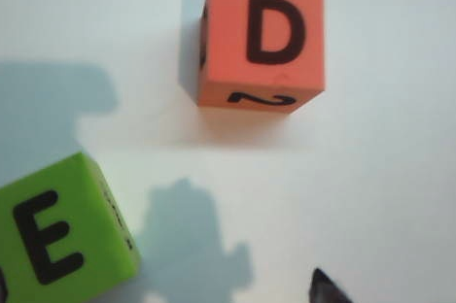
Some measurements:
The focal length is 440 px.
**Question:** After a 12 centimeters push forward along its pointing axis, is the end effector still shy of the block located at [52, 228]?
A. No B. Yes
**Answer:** A. No

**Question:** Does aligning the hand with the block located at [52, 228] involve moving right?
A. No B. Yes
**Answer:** A. No

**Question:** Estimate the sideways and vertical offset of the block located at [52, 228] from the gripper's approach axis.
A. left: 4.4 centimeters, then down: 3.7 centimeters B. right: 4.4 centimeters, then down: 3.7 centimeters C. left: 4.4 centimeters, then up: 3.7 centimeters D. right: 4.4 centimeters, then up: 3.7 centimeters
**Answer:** A. left: 4.4 centimeters, then down: 3.7 centimeters

